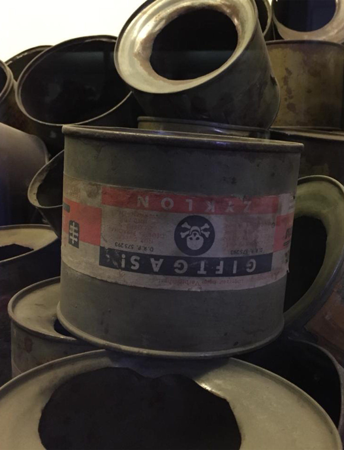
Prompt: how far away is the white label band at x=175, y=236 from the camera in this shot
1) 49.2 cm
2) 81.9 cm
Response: 1

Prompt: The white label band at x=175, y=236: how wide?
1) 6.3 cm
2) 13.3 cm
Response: 1

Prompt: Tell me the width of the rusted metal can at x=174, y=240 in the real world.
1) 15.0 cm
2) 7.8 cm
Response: 1

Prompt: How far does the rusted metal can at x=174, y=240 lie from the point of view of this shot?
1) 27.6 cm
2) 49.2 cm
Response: 2

